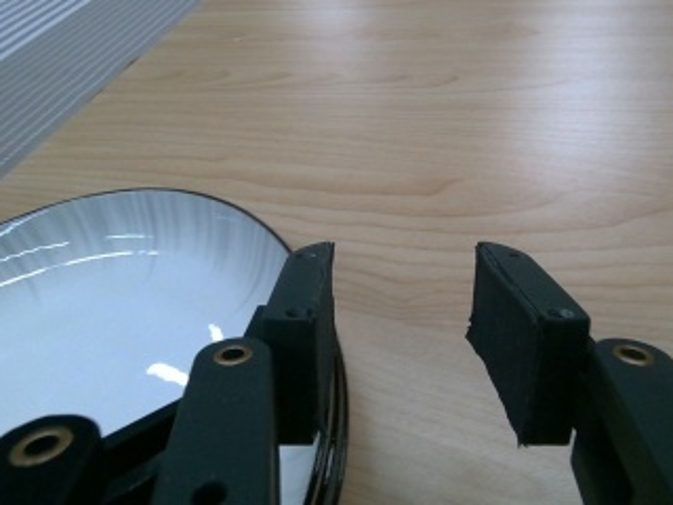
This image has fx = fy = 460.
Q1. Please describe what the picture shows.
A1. The picture shows the two black fingers of an open gripper above a wood-grain surface, with the left finger in front of a glossy white dish with a dark rim and a grey ridged area at the upper left.

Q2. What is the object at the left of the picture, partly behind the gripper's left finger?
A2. A white dish with a dark rim

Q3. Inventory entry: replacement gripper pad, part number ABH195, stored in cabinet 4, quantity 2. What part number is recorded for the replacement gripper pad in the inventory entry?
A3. ABH195

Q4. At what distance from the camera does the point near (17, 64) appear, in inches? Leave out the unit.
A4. 16.7

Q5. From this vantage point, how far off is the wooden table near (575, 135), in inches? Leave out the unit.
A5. 9.0

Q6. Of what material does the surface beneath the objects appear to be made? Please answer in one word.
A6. Wood

